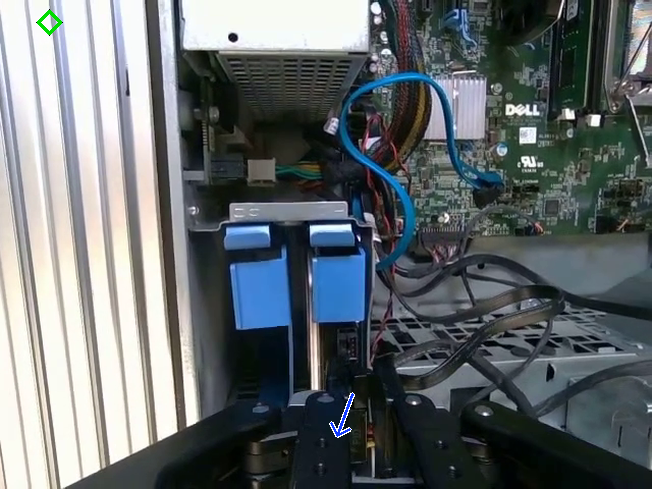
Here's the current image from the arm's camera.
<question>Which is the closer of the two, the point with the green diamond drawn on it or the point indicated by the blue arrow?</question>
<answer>The point indicated by the blue arrow is in front.</answer>
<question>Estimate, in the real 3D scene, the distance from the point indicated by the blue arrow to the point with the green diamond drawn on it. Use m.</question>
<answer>0.327 metres or so.</answer>
